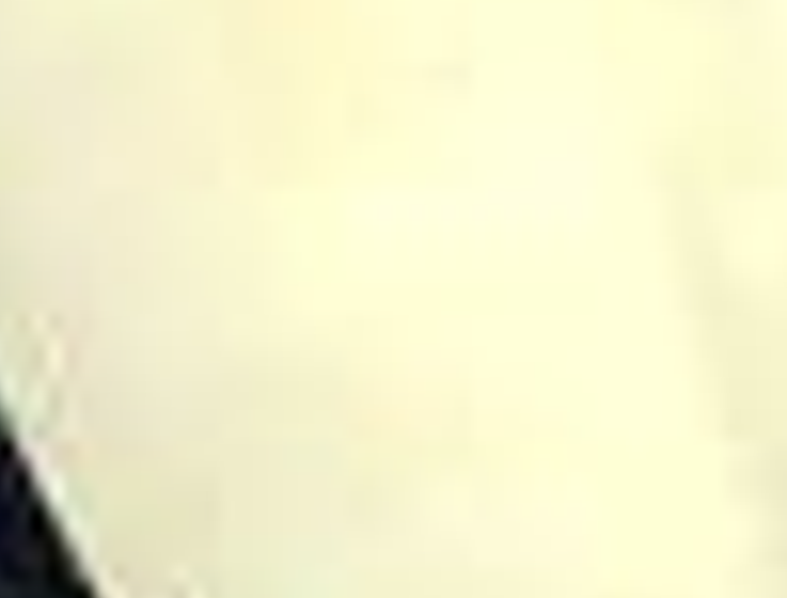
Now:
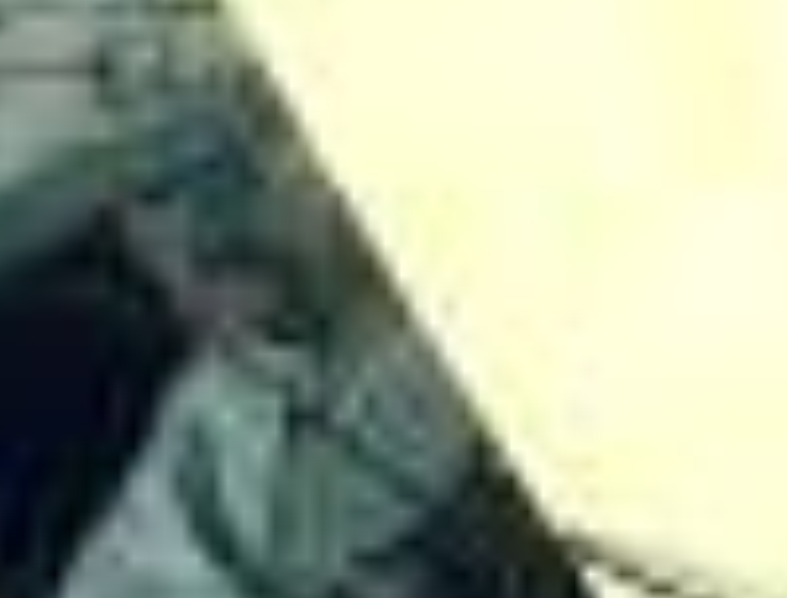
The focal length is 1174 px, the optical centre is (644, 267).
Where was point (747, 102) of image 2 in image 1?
out of view
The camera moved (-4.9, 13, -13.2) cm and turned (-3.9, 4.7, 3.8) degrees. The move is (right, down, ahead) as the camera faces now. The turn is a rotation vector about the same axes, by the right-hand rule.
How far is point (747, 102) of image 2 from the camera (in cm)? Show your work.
Match in image 1: out of view, so can't triangulate
Depth by eye ≈ 32.2 cm
